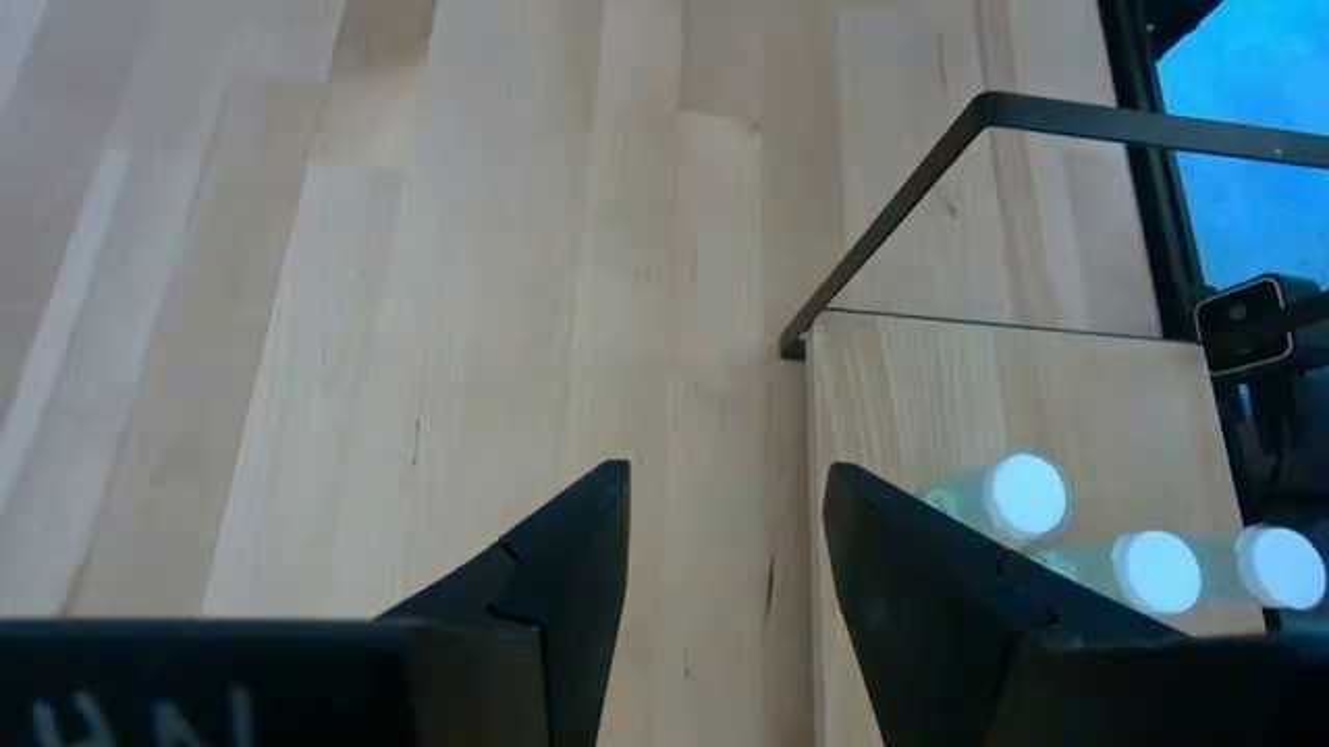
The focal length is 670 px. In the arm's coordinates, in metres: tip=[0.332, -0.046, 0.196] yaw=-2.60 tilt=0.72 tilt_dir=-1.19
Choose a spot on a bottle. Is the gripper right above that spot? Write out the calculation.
Bottle: pixel (1004, 499)
Spot straight below the gripper: (629, 584)
Error right in the picture ≈ 0.115 m
Error up in the picture ≈ 0.021 m
Picture right, in the arm's axes = (cos(yaw), sin(yaw)) = (cos(-2.60), sin(-2.60)) = (-0.857, -0.516)
Picture up, in the arm's axes = (-sin(yaw), cos(yaw)) = (0.516, -0.857)
Move = error right × picture right + error up × picture up = 0.115 × (-0.857, -0.516) + 0.021 × (0.516, -0.857) = (-0.088, -0.077) m
New position = tip + move = (0.332, -0.046) + (-0.088, -0.077) = (0.244, -0.123) m
Distance to move = √((-0.088)² + (-0.077)²) = 0.117 m
Lined up (within 0.02 m)? 0.117 ≥ 0.02, so no
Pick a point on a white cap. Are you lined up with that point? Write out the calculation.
White cap: pixel (1280, 567)
Spot straight below the gripper: (629, 584)
Error right in the picture ≈ 0.214 m
Error up in the picture ≈ -0.001 m
Picture right, in the arm's axes = (cos(yaw), sin(yaw)) = (cos(-2.60), sin(-2.60)) = (-0.857, -0.516)
Picture up, in the arm's axes = (-sin(yaw), cos(yaw)) = (0.516, -0.857)
Move = error right × picture right + error up × picture up = 0.214 × (-0.857, -0.516) + (-0.001) × (0.516, -0.857) = (-0.184, -0.110) m
New position = tip + move = (0.332, -0.046) + (-0.184, -0.110) = (0.148, -0.156) m
Distance to move = √((-0.184)² + (-0.110)²) = 0.214 m
Lined up (within 0.02 m)? 0.214 ≥ 0.02, so no
